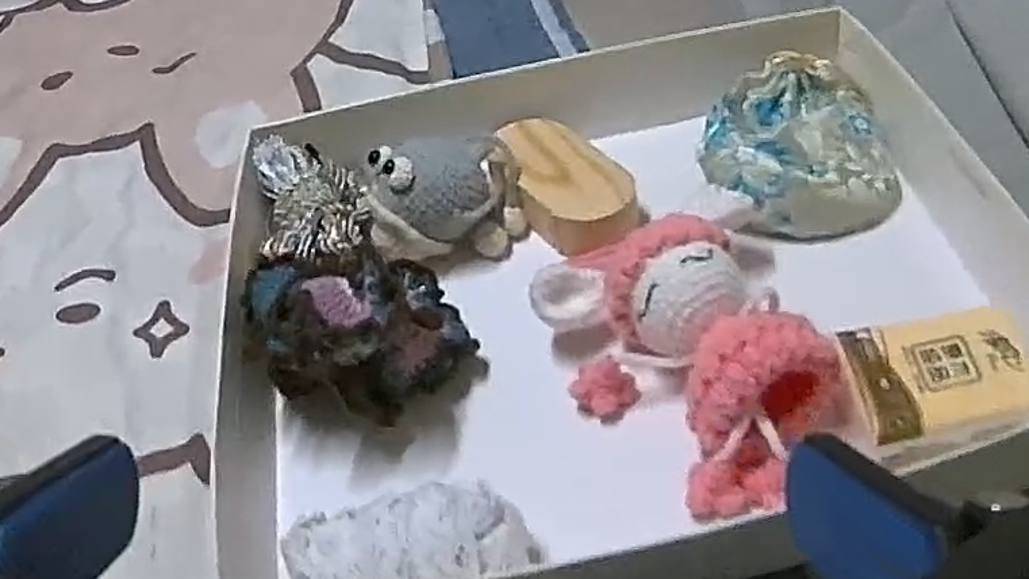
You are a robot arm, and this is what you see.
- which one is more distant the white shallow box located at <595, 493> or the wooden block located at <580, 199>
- The wooden block
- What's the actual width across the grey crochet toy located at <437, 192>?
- Roughly 6.5 cm
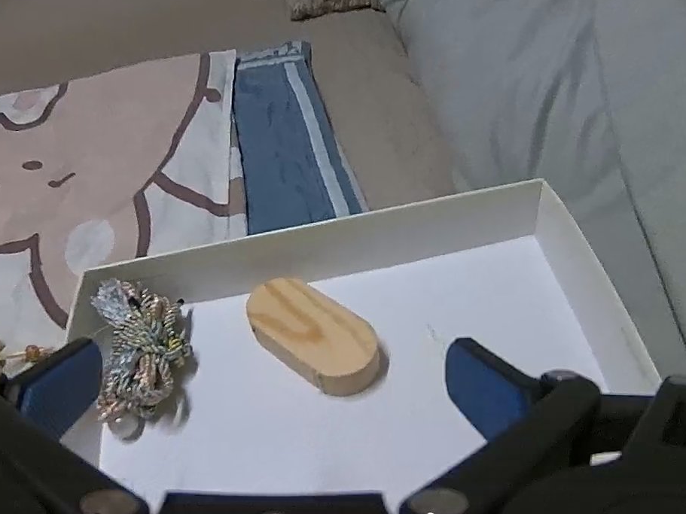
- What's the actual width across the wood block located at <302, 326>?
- Roughly 4.7 cm
